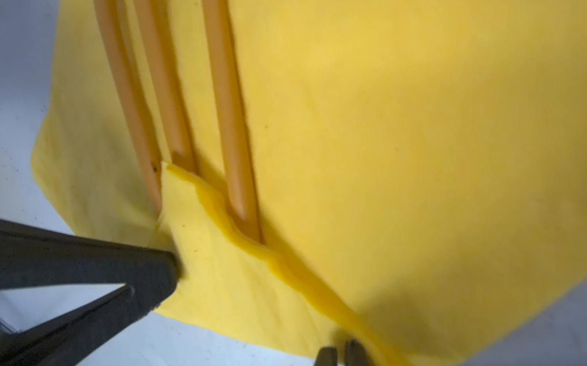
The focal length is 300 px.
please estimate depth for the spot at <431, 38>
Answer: Roughly 60 millimeters.
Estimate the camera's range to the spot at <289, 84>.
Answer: Roughly 83 millimeters.
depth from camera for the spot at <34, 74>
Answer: Roughly 178 millimeters.
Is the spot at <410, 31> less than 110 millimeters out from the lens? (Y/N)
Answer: Y.
